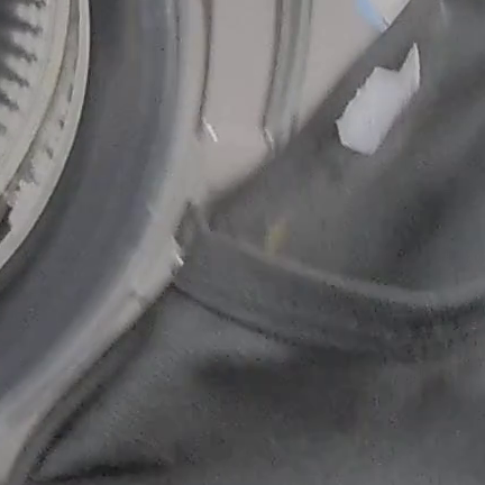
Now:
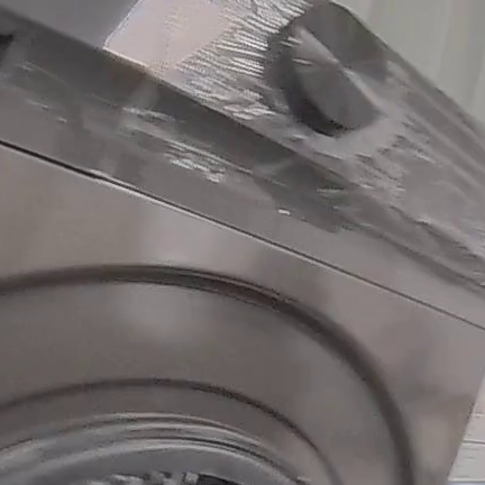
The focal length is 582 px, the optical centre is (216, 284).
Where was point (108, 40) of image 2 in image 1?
out of view
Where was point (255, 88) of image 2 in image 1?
out of view
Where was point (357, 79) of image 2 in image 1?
out of view
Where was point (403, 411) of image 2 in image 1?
out of view
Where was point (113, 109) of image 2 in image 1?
out of view
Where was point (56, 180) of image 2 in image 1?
out of view
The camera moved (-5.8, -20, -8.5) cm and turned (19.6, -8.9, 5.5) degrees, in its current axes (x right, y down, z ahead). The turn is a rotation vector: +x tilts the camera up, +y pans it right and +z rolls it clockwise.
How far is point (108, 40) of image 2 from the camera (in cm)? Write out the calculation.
Match in image 1: out of view, so can't triangulate
Estimated depth ≈ 18.6 cm
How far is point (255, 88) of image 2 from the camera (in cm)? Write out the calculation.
Match in image 1: out of view, so can't triangulate
Estimated depth ≈ 22.6 cm
